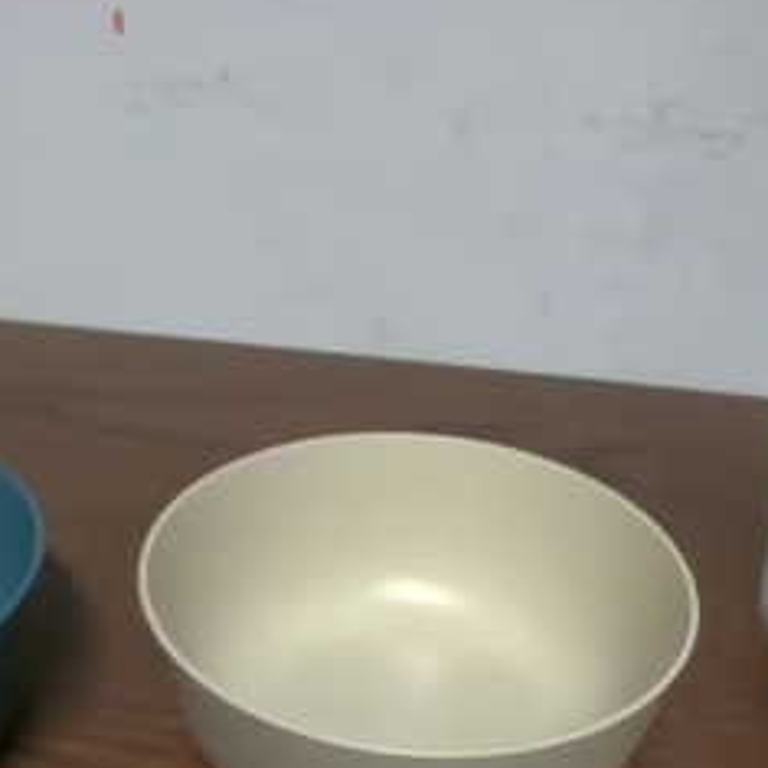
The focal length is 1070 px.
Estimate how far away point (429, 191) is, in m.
0.57
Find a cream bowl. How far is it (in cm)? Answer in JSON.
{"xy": [419, 602], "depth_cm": 39.9}
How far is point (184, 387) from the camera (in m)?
0.56
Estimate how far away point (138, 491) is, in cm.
47.3
